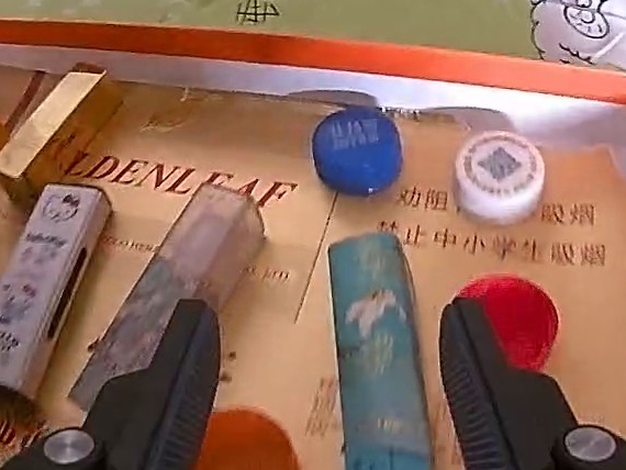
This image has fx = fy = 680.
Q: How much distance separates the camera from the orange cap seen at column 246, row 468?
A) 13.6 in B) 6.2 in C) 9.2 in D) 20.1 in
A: B)
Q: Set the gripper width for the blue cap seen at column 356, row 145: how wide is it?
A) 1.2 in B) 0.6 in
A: A)
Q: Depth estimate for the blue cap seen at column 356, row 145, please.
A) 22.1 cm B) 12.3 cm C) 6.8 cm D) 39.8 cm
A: A)
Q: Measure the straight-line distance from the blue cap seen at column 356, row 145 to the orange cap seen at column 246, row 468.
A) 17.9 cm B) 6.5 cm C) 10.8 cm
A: C)
